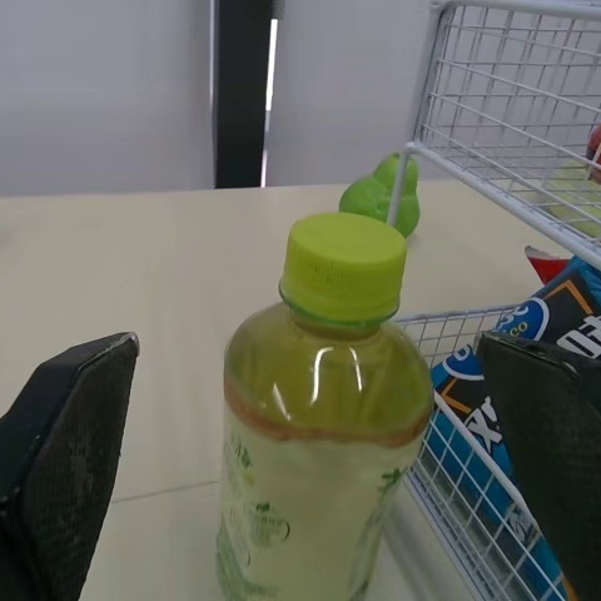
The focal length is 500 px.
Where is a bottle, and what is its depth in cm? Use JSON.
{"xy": [321, 413], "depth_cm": 12.7}
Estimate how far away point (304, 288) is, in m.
0.121
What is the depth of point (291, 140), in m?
0.668
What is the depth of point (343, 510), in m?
0.143
